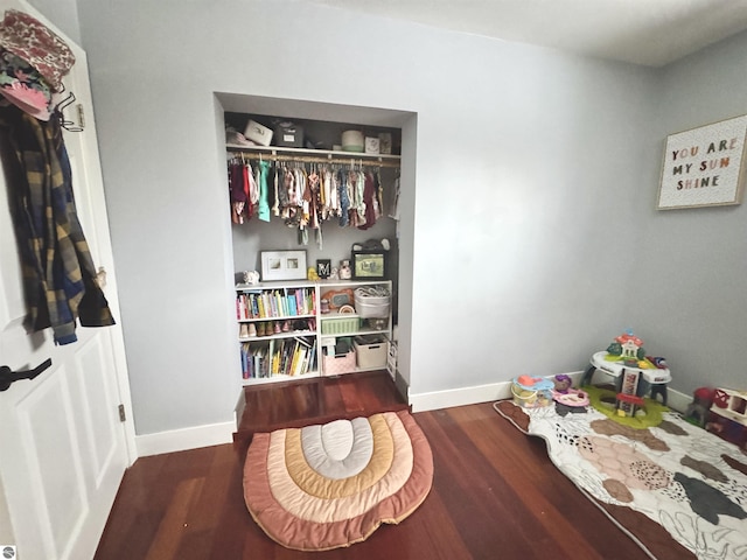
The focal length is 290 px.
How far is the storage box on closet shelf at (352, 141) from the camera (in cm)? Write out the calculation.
Endpoints: (340, 141), (364, 141)
Actual span: about 18.3 cm
Span in the image = 364 - 340 = 24 px
Distance from the camera = focal length * actual span / span in the image = 290 * 18.3 / 24 = 221.1 cm
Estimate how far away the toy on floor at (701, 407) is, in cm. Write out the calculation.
Endpoints: (708, 386), (693, 423)
Actual span: about 27.2 cm
Span in the image = sqrt((708 - 693)^2 + (423 - 386)^2) = 40 px
Distance from the camera = focal length * actual span / span in the image = 290 * 27.2 / 40 = 197.2 cm
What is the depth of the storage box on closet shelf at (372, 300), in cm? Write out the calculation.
Endpoints: (354, 302), (390, 302)
Actual span: about 30.8 cm
Span in the image = 390 - 354 = 36 px
Distance from the camera = focal length * actual span / span in the image = 290 * 30.8 / 36 = 248.1 cm
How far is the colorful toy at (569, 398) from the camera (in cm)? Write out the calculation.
Endpoints: (552, 396), (589, 399)
Actual span: about 27.9 cm
Span in the image = sqrt((589 - 552)^2 + (399 - 396)^2) = 37 px
Distance from the camera = focal length * actual span / span in the image = 290 * 27.9 / 37 = 218.7 cm
